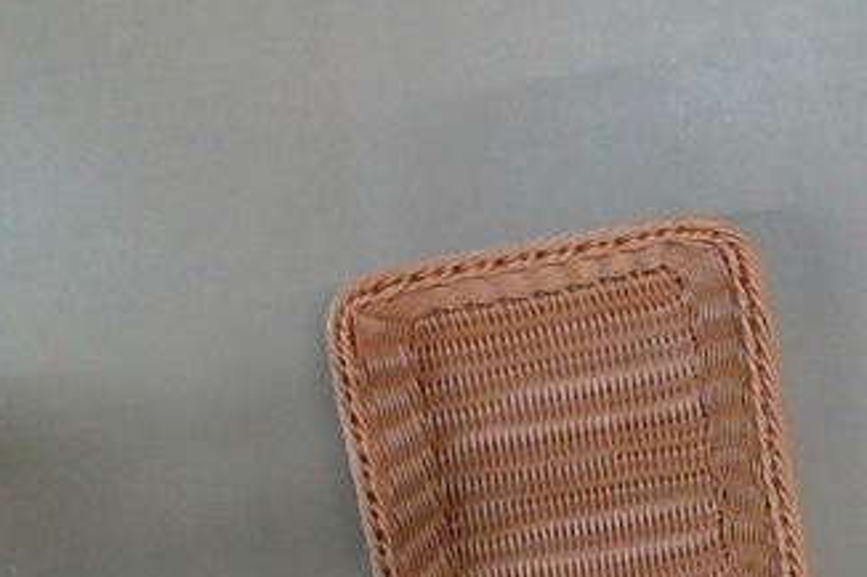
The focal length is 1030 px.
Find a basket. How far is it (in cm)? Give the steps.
Pixel: (559, 413)
Edge pixels: (374, 564), (793, 492)
Span in pixels = sqrt((793 - 374)^2 + (564 - 492)^2) = 425 px
Real span ≈ 24.0 cm
Distance from the camera = focal length * real span / span in pixels = 1030 * 24.0 / 425 = 58.2 cm
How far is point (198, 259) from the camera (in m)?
0.631
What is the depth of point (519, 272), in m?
0.596
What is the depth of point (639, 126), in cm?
61.3
